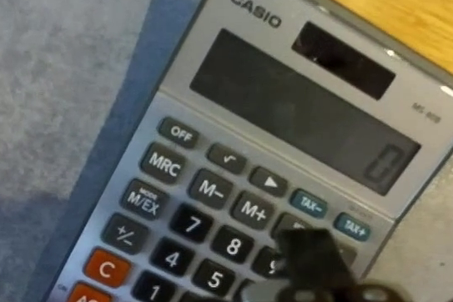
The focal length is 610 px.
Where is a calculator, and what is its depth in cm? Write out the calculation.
Pixel: (260, 166)
Edges: (135, 126), (373, 264)
Size in pixels = √((373 − 135)² + (264 − 126)²) = 275 px
Physical size ≈ 10.3 cm
Distance from the camera = focal length × physical size / size in pixels = 610 × 10.3 / 275 = 22.8 cm
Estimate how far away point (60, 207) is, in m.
0.23
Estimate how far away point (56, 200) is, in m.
0.23
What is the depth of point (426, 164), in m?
0.22
